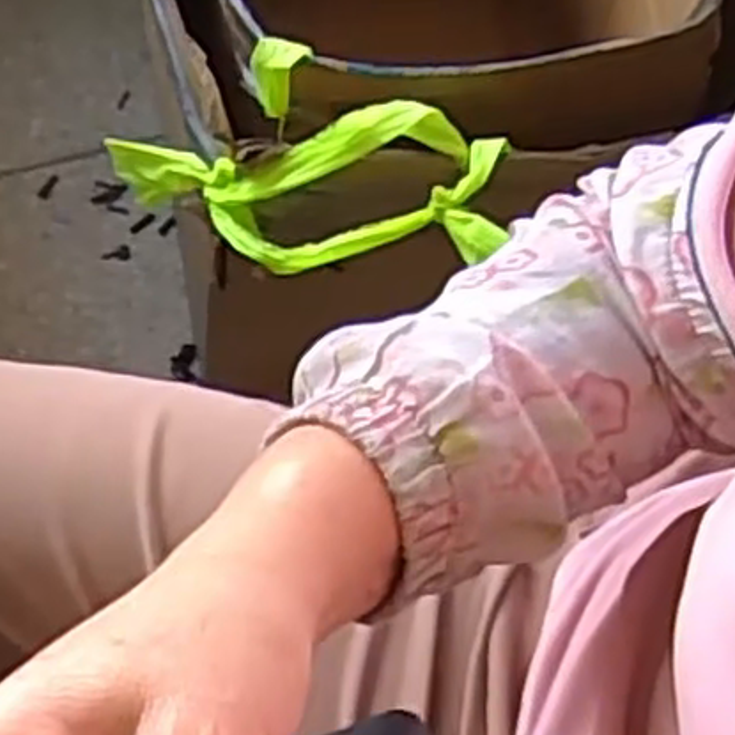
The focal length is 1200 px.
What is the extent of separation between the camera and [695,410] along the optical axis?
399mm

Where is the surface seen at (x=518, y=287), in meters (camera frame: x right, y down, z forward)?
(0.049, -0.026, 0.391)

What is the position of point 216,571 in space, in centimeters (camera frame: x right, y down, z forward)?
(-3.7, 4.9, 29.9)

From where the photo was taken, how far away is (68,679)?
27.4 centimetres

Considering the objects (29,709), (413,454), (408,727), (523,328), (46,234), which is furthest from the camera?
(46,234)

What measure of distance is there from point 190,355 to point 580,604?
80.7 centimetres

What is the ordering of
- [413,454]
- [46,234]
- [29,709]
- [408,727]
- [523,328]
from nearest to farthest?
[29,709]
[413,454]
[523,328]
[408,727]
[46,234]

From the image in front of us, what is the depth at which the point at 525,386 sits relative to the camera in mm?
366

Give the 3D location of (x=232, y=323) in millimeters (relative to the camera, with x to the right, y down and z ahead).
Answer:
(-117, -39, 1032)

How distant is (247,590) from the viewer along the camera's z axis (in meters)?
0.29

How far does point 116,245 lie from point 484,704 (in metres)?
0.90

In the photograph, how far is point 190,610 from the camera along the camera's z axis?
0.29 metres

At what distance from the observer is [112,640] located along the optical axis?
11.04 inches

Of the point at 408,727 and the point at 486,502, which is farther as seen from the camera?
the point at 408,727

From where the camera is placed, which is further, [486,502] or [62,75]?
[62,75]

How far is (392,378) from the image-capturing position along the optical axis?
1.156 feet

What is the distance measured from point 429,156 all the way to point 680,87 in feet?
0.72

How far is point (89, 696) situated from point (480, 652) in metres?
0.26

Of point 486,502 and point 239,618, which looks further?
point 486,502

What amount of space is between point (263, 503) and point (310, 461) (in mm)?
18

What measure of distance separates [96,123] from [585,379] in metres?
1.09

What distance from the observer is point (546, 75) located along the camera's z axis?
838 millimetres

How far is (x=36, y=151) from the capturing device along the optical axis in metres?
1.35
